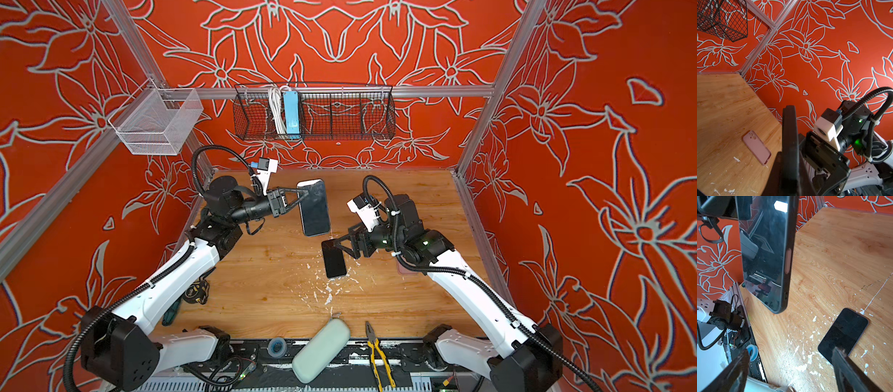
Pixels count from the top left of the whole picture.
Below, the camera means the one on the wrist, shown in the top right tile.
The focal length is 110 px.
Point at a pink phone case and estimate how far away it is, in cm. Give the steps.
Pixel: (757, 147)
Opposite edges: (745, 132), (768, 160)
Span in the image = √((768 - 745)² + (160 - 132)²) = 36 px
Real span ≈ 15.8 cm
Distance = focal length × real span / span in the image = 110 × 15.8 / 36 = 48.3 cm
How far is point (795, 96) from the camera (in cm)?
77.8
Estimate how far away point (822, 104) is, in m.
0.729
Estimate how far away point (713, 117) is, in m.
0.455
